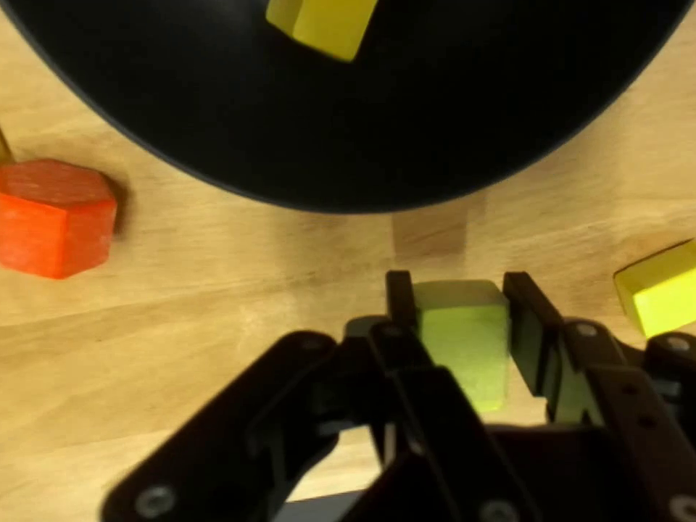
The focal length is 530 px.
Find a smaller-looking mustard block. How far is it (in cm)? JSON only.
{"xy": [672, 288], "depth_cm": 22.5}
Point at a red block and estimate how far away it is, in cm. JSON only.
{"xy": [53, 205], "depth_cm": 17.2}
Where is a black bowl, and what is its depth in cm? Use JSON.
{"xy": [382, 133], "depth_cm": 16.7}
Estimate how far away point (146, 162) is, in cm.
20.2
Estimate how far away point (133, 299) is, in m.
0.231
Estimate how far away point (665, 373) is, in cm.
11.7
